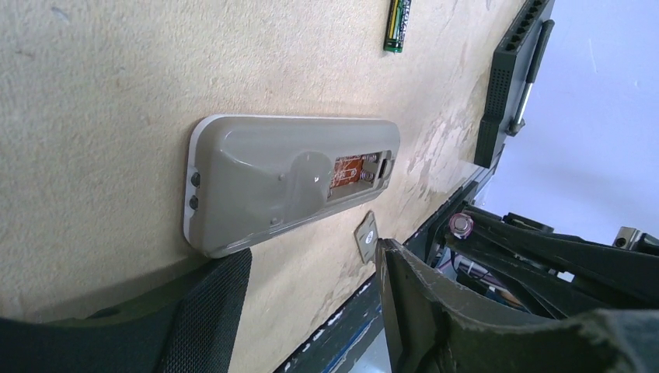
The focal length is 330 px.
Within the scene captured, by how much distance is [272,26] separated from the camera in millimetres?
117

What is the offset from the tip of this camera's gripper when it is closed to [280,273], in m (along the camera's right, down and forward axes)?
(-0.022, 0.022, 0.034)

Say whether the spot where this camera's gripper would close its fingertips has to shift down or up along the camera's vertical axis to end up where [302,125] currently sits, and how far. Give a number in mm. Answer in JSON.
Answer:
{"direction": "up", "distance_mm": 48}

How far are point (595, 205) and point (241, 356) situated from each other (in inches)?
28.48

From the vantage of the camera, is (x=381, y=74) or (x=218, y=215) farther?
(x=381, y=74)

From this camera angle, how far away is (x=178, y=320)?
0.08m

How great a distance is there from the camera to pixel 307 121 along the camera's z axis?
12.9 cm

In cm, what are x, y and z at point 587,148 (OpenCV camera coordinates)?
(47.4, -7.6, 62.0)

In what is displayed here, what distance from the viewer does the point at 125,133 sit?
0.09 meters

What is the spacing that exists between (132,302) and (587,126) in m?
0.75

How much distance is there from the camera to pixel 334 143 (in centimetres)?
14.1

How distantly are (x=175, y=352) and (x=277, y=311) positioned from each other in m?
0.12

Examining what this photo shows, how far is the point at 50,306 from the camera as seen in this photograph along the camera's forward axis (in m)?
0.09

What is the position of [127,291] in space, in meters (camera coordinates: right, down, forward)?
(-0.068, 0.033, 0.109)

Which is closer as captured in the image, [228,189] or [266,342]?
[228,189]

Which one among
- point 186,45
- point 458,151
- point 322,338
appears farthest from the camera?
point 458,151

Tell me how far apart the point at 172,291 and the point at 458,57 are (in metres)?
0.29

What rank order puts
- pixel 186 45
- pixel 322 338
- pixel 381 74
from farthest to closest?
pixel 322 338, pixel 381 74, pixel 186 45

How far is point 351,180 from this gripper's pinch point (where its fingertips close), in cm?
4.3

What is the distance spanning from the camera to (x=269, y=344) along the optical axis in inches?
7.98

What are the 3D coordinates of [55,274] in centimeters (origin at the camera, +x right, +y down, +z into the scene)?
(-7.5, 2.3, 8.9)

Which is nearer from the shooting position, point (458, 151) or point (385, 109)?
point (385, 109)

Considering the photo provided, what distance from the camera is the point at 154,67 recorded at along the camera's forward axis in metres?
0.09

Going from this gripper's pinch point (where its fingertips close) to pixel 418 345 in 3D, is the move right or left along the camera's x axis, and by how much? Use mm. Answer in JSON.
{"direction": "right", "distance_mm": 33}

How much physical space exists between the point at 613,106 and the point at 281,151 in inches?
27.47

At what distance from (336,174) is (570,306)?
12.1 cm

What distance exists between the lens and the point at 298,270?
19.7 cm
